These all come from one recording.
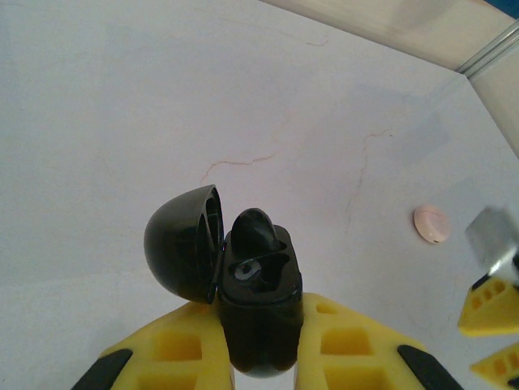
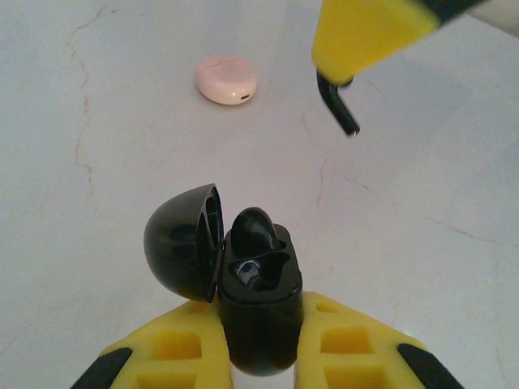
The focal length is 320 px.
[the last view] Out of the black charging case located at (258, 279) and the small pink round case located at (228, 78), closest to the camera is the black charging case.
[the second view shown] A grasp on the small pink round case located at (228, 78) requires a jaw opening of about 0.048 m.
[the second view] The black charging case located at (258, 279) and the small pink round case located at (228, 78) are 0.202 m apart.
